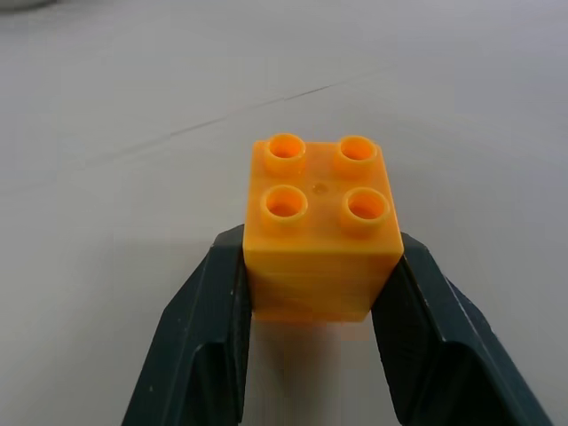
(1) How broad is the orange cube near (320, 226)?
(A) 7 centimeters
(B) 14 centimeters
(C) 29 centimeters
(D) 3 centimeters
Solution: D
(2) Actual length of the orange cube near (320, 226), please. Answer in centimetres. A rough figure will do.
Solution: 5 centimeters
